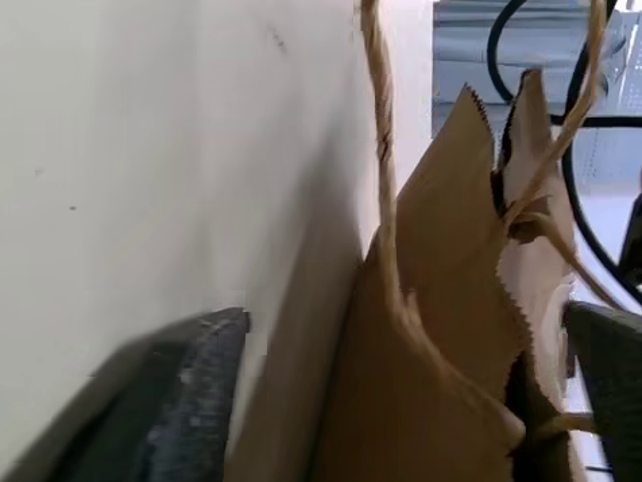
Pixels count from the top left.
- If you measured from the camera, would the spot at [271, 3] or the spot at [97, 331] be closer?
- When the spot at [271, 3] and the spot at [97, 331] are compared by distance to the camera, the closer is the spot at [97, 331].
- The spot at [333, 224] — depth?
- The camera is separated from the spot at [333, 224] by 18.5 cm.
- Which sits closer to the camera, the spot at [182, 238] or the spot at [10, 29], in this frame?
- Of the spot at [182, 238] and the spot at [10, 29], the shallower in depth is the spot at [10, 29].
